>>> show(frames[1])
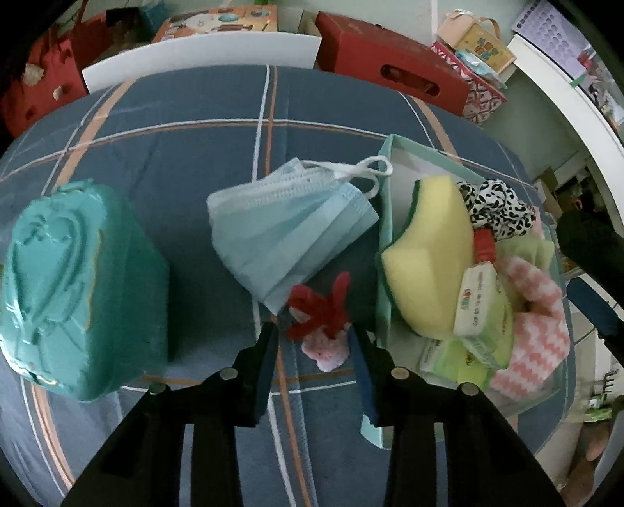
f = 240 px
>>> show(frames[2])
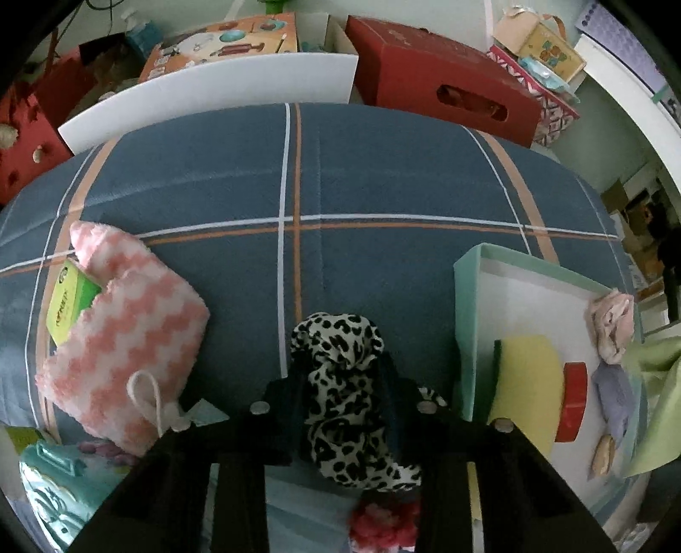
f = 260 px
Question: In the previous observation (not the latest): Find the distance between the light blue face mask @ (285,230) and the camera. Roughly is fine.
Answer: Its depth is about 13 centimetres.

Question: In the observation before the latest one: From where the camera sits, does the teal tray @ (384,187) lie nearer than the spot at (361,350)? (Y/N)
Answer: N.

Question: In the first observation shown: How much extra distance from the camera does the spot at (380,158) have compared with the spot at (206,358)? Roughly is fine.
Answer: The spot at (380,158) sits 3 centimetres further back.

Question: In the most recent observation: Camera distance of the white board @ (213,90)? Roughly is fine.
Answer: 19 centimetres.

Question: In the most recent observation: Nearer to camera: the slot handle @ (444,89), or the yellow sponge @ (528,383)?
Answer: The yellow sponge is closer.

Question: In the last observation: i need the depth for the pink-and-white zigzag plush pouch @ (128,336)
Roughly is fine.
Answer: Approximately 8 centimetres.

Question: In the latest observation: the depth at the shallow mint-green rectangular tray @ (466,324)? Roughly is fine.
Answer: Roughly 13 centimetres from the viewpoint.

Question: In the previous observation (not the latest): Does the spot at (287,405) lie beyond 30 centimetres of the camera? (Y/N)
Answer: N.

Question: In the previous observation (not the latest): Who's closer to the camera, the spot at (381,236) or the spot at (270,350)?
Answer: The spot at (270,350), I think.

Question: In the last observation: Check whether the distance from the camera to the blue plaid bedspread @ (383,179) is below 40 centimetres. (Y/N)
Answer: Y.

